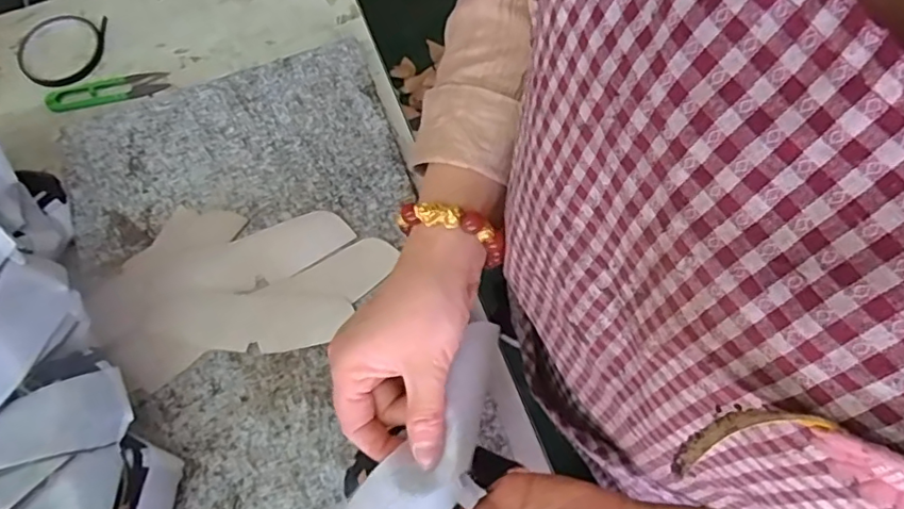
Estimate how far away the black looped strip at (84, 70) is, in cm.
63.9
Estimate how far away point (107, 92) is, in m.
0.613
